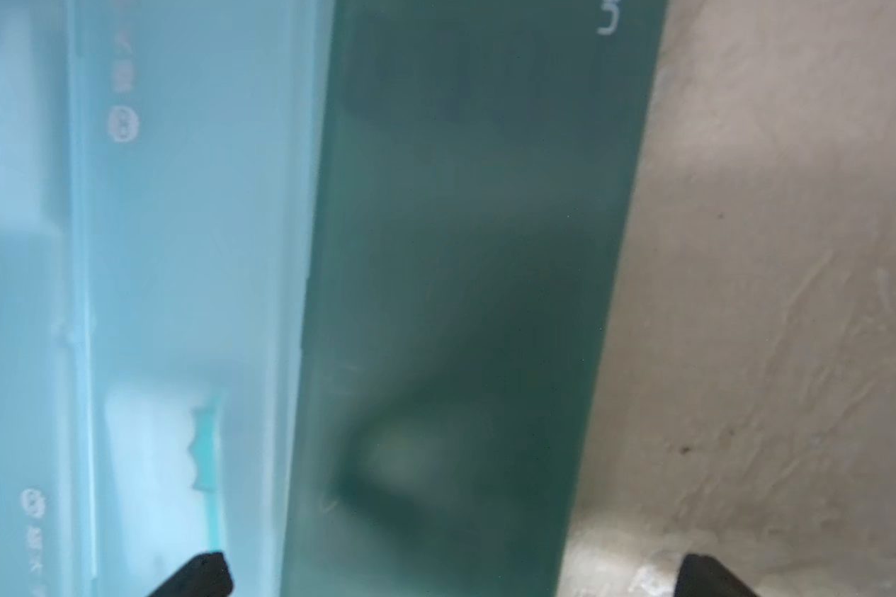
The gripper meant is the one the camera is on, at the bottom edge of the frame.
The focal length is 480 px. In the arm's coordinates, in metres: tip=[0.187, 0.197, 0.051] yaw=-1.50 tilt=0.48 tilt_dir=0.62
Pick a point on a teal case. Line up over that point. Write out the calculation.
Teal case: at (198, 263)
Where the gripper would land: (476, 537)
Error right in the image ≈ -0.082 m
Error up in the image ≈ 0.062 m
Image right, in the arm's axes = (cos(yaw), sin(yaw)) = (cos(-1.50), sin(-1.50)) = (0.071, -0.997)
Image up, in the arm's axes = (-sin(yaw), cos(yaw)) = (0.997, 0.071)
Move = error right * image right + error up * image up = -0.082 * (0.071, -0.997) + 0.062 * (0.997, 0.071) = (0.056, 0.086) m
Target = tip + move = (0.187, 0.197) + (0.056, 0.086) = (0.243, 0.283) m
Length of the move = sqrt(0.056^2 + 0.086^2) = 0.103 m
Lined up already (within 0.02 m)? 0.103 >= 0.02, so no
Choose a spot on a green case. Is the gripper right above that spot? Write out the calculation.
Green case: at (477, 307)
Where the gripper would land: (476, 537)
Error right in the image ≈ 0.000 m
Error up in the image ≈ 0.052 m
Image right, in the arm's axes = (cos(yaw), sin(yaw)) = (cos(-1.50), sin(-1.50)) = (0.071, -0.997)
Image up, in the arm's axes = (-sin(yaw), cos(yaw)) = (0.997, 0.071)
Move = error right * image right + error up * image up = 0.000 * (0.071, -0.997) + 0.052 * (0.997, 0.071) = (0.052, 0.004) m
Target = tip + move = (0.187, 0.197) + (0.052, 0.004) = (0.239, 0.201) m
Length of the move = sqrt(0.052^2 + 0.004^2) = 0.052 m
Lined up (within 0.02 m)? 0.052 >= 0.02, so no
